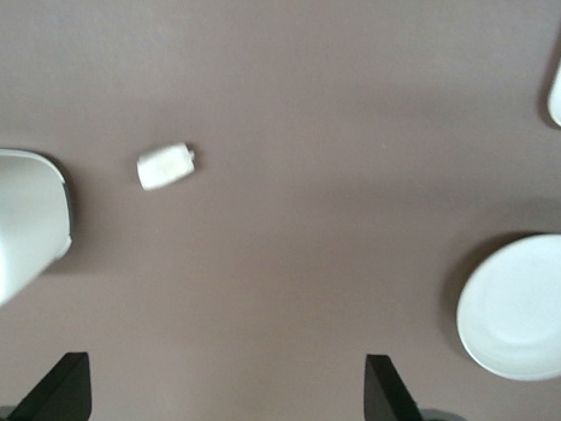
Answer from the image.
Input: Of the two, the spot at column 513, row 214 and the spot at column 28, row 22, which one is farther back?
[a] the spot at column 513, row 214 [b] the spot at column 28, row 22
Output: [a]
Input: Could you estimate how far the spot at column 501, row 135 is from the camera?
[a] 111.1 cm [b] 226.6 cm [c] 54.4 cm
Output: [c]
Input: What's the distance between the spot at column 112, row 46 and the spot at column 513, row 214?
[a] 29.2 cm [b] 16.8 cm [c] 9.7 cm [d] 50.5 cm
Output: [d]
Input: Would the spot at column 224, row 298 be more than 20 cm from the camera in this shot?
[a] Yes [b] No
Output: [a]
